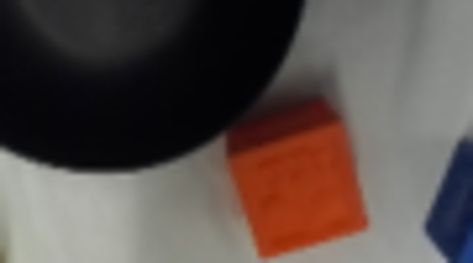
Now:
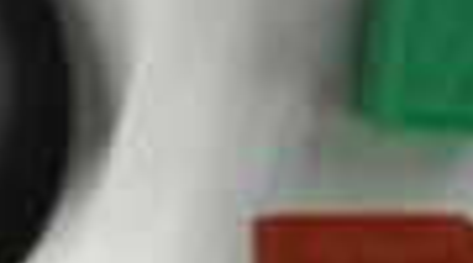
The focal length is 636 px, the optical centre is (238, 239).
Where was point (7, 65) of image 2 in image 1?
out of view
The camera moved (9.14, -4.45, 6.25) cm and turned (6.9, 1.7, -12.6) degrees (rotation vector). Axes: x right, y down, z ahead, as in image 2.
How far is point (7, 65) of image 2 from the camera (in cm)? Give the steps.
Match in image 1: out of view, so can't triangulate
Depth ≈ 25.3 cm
